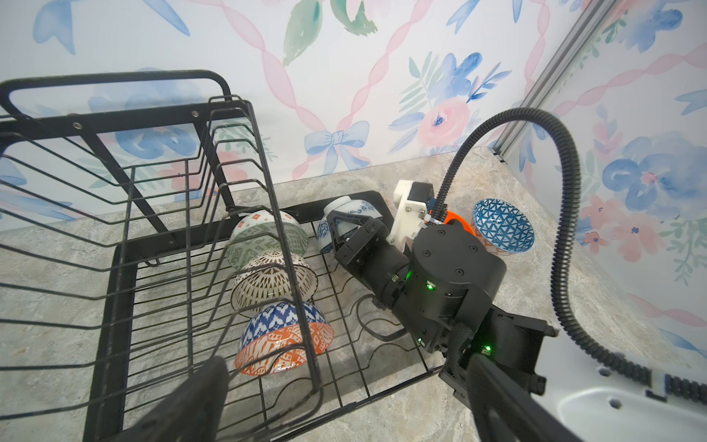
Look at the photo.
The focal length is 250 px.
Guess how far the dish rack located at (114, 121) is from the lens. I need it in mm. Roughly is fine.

230 mm.

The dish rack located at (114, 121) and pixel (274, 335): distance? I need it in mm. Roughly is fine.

245 mm.

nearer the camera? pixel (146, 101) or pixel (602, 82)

Pixel (146, 101).

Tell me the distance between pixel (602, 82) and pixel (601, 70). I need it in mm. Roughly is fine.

23 mm.

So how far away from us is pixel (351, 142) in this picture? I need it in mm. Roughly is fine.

543 mm.

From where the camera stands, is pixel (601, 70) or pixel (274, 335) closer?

Pixel (274, 335).

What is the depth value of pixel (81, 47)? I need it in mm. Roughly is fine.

295 mm.

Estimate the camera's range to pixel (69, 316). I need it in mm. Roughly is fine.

349 mm.

